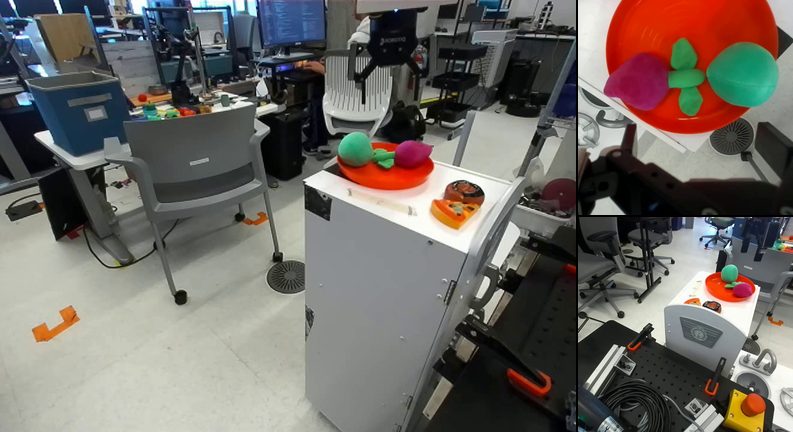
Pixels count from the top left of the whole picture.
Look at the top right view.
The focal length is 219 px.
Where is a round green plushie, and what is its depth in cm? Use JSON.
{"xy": [743, 74], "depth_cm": 19.8}
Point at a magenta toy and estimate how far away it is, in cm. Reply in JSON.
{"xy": [643, 83], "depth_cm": 22.4}
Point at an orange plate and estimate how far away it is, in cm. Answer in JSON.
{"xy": [688, 20], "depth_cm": 24.1}
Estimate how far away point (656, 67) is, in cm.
23.1
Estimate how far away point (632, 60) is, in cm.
23.2
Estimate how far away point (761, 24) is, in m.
0.230
